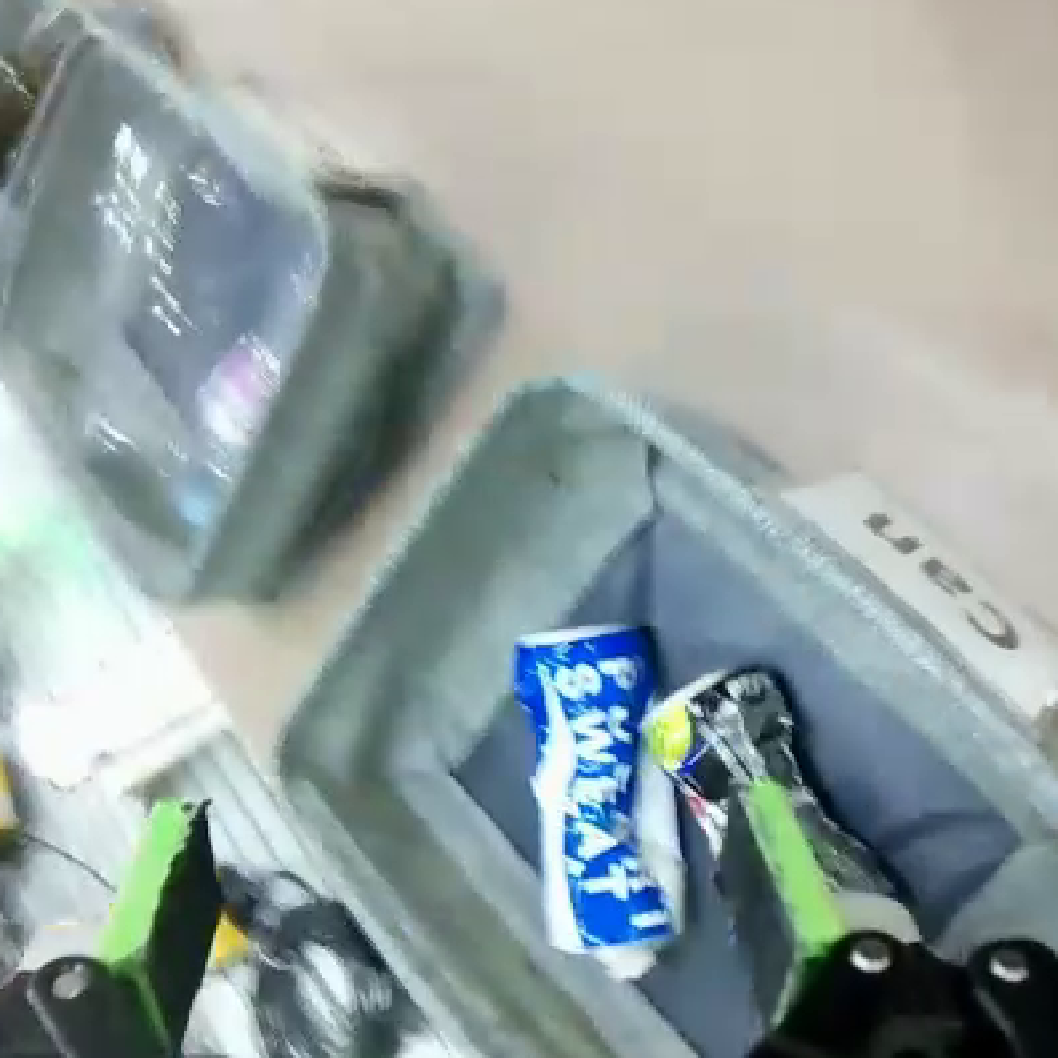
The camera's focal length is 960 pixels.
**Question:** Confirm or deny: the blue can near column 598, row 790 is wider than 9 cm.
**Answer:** No.

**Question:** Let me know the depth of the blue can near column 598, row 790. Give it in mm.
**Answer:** Around 346 mm.

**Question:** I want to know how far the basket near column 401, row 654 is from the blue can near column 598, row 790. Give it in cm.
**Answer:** Roughly 11 cm in a straight line.

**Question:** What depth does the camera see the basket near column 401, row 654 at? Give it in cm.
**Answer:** Roughly 42 cm from the viewpoint.

